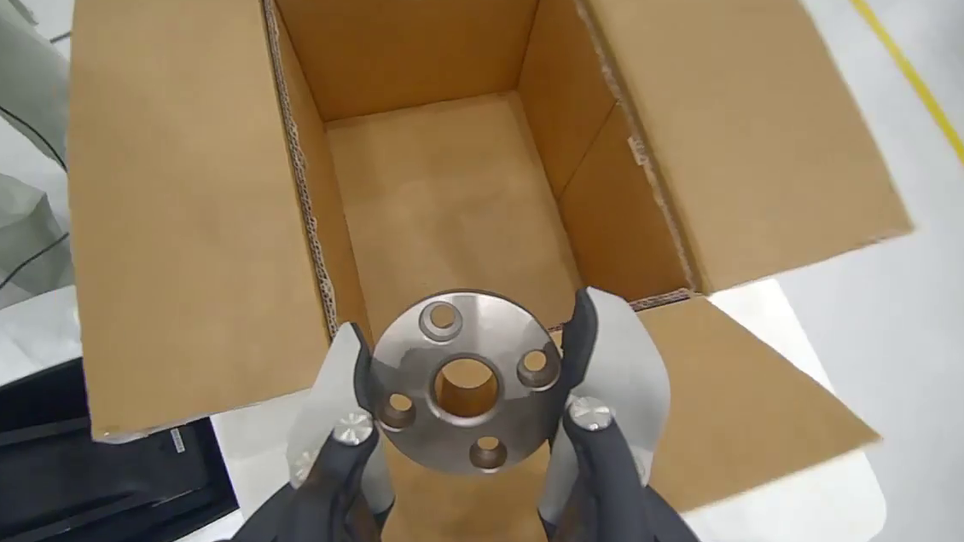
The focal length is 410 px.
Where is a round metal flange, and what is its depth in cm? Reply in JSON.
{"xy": [487, 426], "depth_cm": 11.3}
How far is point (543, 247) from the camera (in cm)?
41.6
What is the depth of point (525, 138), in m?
0.439
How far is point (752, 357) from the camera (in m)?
0.205
